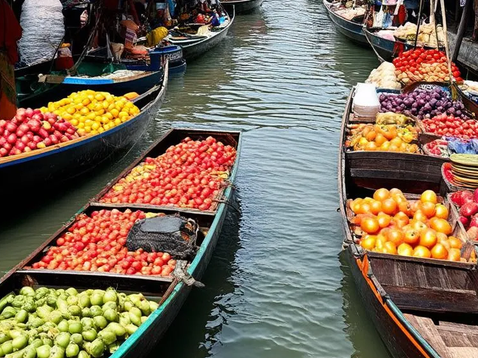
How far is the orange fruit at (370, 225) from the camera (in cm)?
587.5
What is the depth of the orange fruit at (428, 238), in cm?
540.6
